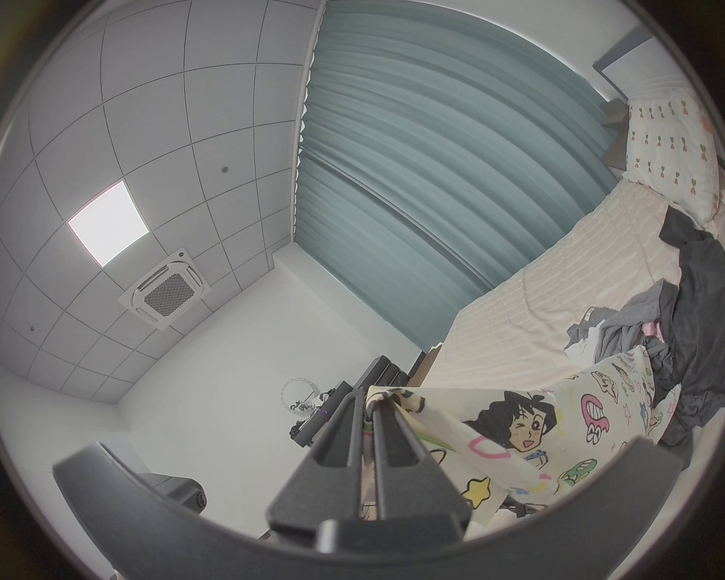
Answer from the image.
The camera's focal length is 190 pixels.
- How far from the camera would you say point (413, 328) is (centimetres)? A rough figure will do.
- ~274 centimetres
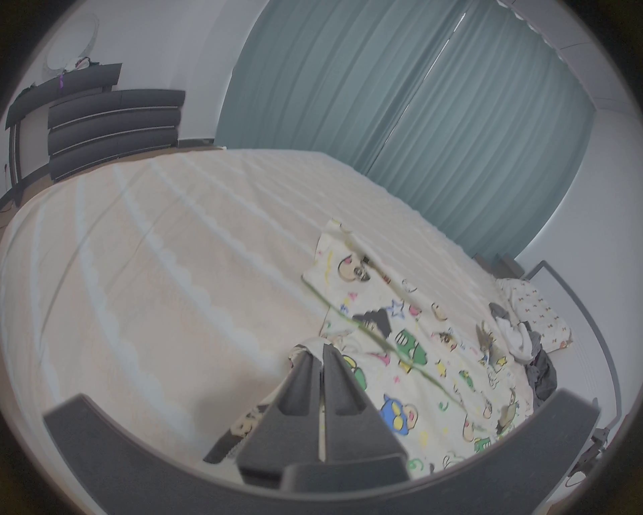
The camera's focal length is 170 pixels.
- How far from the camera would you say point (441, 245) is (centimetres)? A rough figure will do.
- ~71 centimetres
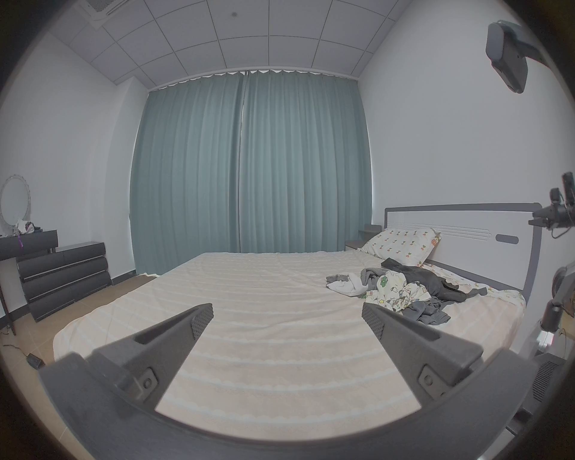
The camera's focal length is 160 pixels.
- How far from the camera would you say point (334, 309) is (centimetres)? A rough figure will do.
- ~55 centimetres
